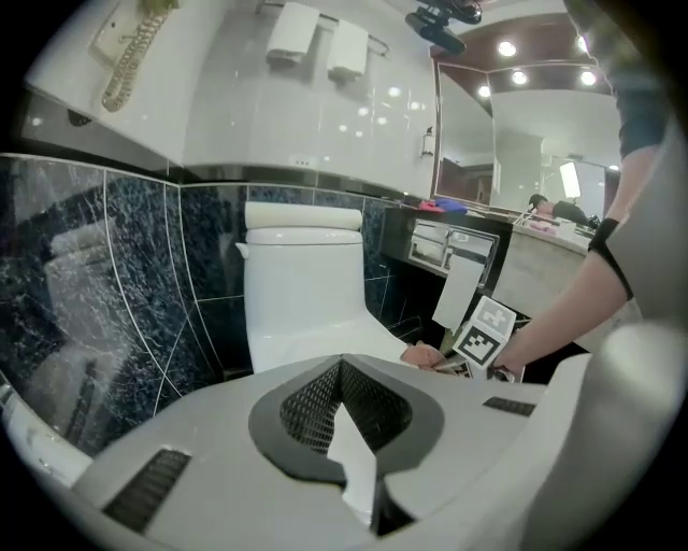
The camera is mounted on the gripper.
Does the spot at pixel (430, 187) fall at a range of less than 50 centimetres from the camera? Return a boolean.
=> False
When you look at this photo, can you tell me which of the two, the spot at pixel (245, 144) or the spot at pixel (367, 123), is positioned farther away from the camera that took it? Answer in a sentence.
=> Checking the spot at pixel (245, 144) against the spot at pixel (367, 123), the farther from the camera turns out to be the spot at pixel (367, 123).
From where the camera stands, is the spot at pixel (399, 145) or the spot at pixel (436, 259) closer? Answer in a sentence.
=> Between the spot at pixel (436, 259) and the spot at pixel (399, 145), the nearer to the camera turns out to be the spot at pixel (436, 259).
